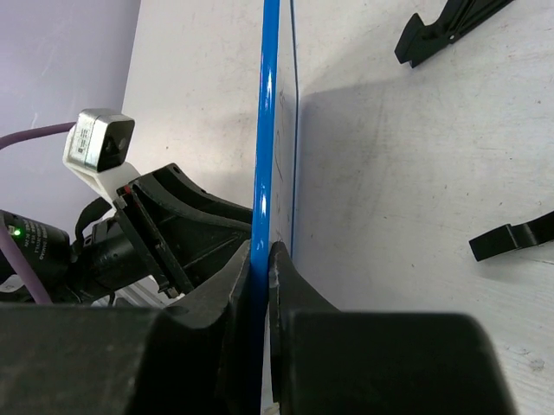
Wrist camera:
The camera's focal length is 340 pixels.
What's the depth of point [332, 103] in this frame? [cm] Estimated at 30.7 cm.
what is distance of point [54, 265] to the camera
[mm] Point [54, 265] sits about 260 mm away.
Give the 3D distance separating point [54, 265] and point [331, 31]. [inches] Straight line: 12.3 in.
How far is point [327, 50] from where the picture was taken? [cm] Depth: 31.8 cm.
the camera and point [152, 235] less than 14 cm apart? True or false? False
